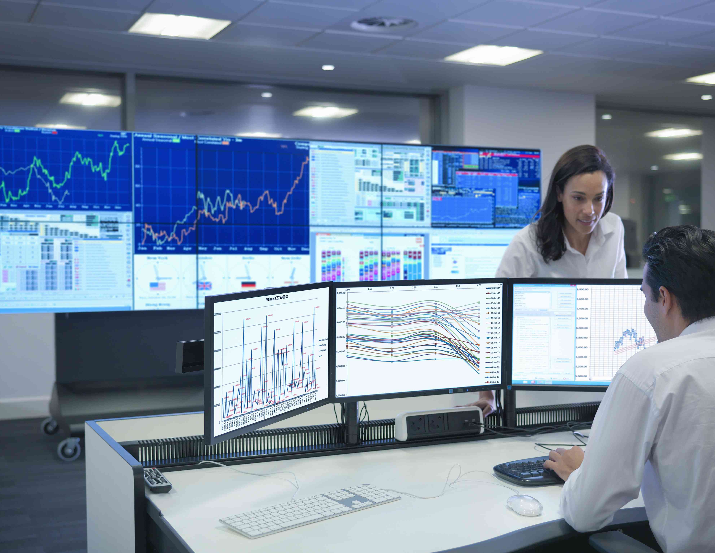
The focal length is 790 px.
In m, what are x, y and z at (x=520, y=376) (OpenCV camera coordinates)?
(0.45, 0.28, 2.15)

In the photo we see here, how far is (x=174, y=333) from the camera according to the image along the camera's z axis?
5.14m

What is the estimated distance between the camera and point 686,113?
7.42 m

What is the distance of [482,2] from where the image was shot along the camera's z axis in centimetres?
422

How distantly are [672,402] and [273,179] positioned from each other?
12.5ft

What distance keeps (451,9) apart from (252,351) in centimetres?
317

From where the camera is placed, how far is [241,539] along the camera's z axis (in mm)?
1395

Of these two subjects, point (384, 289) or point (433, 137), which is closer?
point (384, 289)

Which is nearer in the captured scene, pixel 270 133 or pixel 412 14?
pixel 412 14

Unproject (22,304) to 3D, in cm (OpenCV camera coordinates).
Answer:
(-183, 16, 441)

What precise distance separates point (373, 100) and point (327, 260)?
2059 mm

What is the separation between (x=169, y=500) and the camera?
5.25 ft

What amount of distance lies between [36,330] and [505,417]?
14.5 ft

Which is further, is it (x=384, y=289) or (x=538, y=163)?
(x=538, y=163)

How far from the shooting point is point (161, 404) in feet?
16.1

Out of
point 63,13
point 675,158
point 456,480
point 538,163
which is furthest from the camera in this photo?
point 675,158

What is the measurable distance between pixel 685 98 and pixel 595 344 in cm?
542

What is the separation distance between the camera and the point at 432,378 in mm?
2063

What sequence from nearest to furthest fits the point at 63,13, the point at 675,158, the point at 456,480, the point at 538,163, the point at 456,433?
the point at 456,480, the point at 456,433, the point at 63,13, the point at 538,163, the point at 675,158

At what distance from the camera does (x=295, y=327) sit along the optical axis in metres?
1.83

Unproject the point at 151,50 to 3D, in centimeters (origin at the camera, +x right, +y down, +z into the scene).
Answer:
(-133, -147, 523)

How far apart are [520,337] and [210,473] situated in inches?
35.4

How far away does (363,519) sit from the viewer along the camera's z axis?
1.50 meters
